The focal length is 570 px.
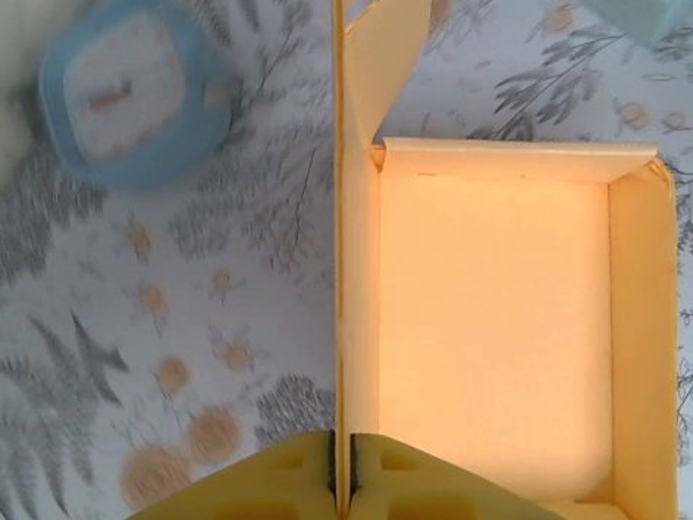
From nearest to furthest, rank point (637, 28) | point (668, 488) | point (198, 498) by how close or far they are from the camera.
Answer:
point (198, 498) → point (668, 488) → point (637, 28)

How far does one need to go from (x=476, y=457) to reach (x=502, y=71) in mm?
190

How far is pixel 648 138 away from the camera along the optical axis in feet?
0.918

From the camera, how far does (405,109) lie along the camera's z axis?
11.89 inches

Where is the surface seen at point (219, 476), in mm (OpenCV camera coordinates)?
(-17, 29, 75)

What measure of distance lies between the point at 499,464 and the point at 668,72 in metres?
0.205

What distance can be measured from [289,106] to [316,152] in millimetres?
31

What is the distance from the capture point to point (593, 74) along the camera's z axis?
0.287m

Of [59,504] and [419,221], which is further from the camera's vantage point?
[59,504]

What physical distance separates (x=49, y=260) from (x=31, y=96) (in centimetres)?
9.6

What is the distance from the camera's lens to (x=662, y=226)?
0.213m

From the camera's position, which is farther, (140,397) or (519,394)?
(140,397)

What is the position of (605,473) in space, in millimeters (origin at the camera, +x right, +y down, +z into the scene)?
(108, 89, 241)

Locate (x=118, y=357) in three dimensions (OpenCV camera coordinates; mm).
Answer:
(-127, 54, 315)

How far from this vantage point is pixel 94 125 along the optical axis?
0.975ft

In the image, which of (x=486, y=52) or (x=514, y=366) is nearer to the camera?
(x=514, y=366)

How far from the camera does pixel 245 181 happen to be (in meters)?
0.313

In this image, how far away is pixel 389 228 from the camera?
0.254 m

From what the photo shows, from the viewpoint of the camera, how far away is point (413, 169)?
9.54 inches

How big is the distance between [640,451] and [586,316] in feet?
0.183

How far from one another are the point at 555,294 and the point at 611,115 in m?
0.103

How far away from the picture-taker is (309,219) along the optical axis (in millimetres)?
304

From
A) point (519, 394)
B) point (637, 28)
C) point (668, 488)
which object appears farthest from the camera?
point (637, 28)
